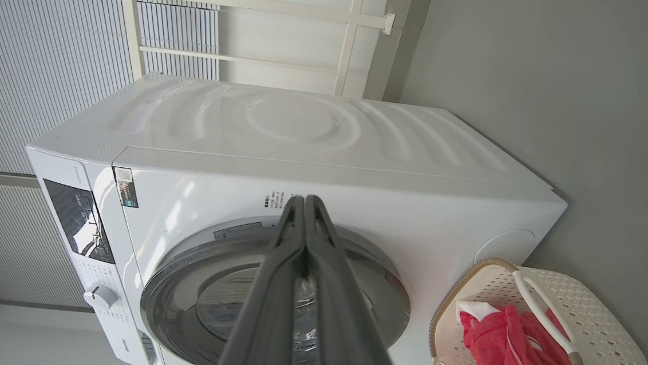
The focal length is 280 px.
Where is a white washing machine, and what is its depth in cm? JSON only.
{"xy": [173, 169], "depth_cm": 38.2}
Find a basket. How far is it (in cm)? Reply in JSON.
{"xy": [498, 283], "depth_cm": 48.2}
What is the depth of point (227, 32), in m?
1.207
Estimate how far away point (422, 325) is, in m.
0.594
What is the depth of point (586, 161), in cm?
43.6
